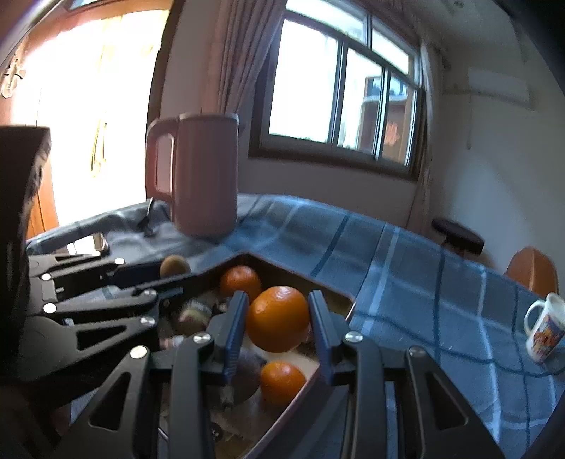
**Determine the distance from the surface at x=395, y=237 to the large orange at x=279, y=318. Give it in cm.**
33.8

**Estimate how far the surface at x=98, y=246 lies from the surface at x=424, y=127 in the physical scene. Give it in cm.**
260.4

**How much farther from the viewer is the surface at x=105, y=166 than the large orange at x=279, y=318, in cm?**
72.3

